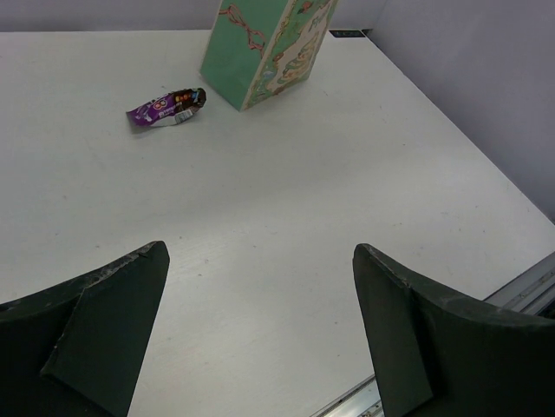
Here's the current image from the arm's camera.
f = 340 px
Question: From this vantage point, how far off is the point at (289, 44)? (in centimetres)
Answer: Roughly 51.4 cm.

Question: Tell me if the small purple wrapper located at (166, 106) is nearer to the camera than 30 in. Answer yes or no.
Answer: yes

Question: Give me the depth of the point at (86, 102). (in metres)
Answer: Close to 0.512 m.

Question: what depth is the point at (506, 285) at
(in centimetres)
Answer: I'd say 53.0 cm.

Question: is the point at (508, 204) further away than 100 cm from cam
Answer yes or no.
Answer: no

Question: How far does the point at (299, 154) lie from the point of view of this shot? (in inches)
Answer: Its depth is about 22.5 in.

